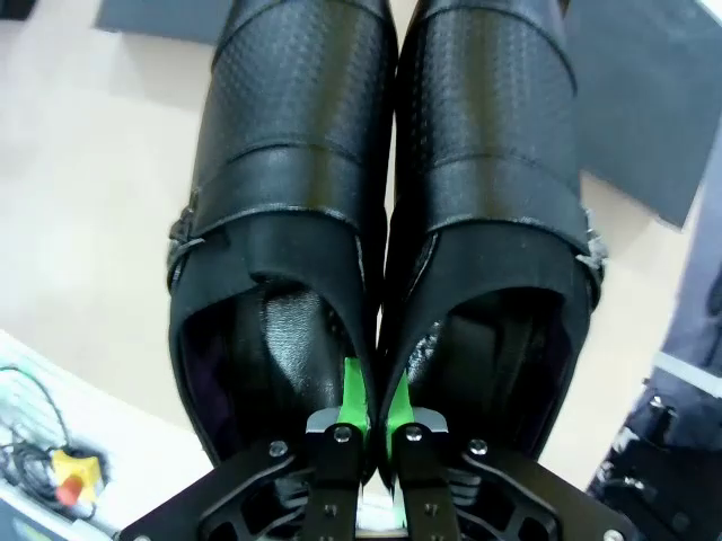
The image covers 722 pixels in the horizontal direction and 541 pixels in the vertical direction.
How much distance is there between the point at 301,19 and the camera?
4.55 inches

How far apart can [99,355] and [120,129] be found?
0.246m

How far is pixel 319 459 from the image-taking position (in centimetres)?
9.3

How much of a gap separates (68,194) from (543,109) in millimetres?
454

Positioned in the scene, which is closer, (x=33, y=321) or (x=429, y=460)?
(x=429, y=460)

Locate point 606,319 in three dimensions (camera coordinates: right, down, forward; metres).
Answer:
(0.268, 0.045, 0.391)

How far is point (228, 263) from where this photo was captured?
0.335ft

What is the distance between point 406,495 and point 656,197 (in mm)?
381

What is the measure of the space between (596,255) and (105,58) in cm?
48.6

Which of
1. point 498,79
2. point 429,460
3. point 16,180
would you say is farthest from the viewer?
point 16,180

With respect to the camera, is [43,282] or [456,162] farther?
[43,282]

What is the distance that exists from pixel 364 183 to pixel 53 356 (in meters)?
0.467

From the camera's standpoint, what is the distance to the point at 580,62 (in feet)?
0.925

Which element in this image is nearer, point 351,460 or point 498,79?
point 351,460

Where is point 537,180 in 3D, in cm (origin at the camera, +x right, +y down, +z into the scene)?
(4.8, -2.7, 10.3)

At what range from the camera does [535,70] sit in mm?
116

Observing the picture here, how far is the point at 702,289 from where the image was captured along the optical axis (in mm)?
1264

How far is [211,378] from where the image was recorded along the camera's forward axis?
12.5 centimetres

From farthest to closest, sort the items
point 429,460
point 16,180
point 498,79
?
point 16,180
point 498,79
point 429,460

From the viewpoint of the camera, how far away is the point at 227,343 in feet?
0.426

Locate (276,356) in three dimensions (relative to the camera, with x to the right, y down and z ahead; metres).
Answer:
(-0.028, 0.026, 0.132)

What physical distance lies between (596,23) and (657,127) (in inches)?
4.41

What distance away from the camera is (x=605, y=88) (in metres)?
0.287
